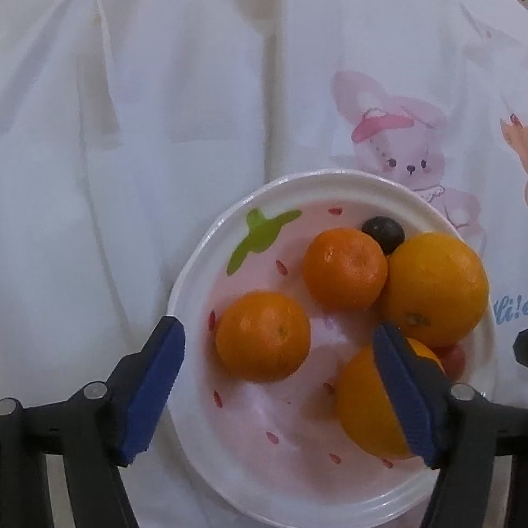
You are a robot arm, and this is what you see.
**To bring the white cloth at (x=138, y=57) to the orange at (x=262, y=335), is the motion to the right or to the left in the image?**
right

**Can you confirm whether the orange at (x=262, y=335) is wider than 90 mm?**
No

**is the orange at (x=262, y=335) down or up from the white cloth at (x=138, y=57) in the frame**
down

